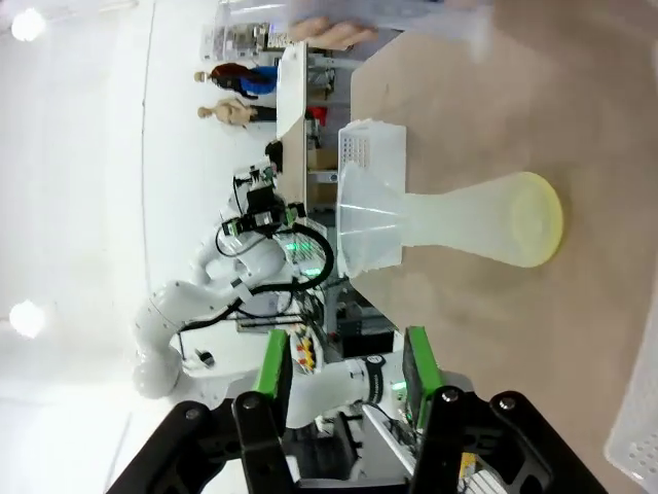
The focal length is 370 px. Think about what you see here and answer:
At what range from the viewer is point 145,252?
440.3 centimetres

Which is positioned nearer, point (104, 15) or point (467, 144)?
point (467, 144)

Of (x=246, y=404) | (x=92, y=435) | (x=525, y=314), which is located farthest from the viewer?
(x=92, y=435)

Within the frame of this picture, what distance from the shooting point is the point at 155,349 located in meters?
0.739

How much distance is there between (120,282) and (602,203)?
201.99 inches

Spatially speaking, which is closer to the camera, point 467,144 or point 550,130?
point 550,130

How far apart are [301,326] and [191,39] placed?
3810 millimetres

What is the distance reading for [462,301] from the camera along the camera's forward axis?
52.4cm

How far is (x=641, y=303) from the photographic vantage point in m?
0.242

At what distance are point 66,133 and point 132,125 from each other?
94.4cm

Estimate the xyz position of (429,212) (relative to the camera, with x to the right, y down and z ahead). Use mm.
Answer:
(87, -35, 323)

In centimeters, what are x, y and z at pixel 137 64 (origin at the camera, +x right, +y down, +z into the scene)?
(-241.2, -233.0, 379.2)

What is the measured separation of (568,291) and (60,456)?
386.7 centimetres

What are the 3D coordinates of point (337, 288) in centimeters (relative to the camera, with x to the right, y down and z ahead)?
(3.3, 19.3, 197.6)

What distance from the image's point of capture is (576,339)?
0.318m

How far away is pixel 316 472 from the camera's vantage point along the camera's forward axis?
2407 millimetres

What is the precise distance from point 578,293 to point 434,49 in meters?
0.443

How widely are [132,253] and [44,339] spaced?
79.13 inches

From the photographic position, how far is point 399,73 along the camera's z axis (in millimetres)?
668

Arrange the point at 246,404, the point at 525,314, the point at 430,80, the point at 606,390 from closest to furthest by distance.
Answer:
the point at 246,404 < the point at 606,390 < the point at 525,314 < the point at 430,80

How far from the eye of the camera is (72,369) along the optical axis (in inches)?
158.43

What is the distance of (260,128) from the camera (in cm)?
442.5
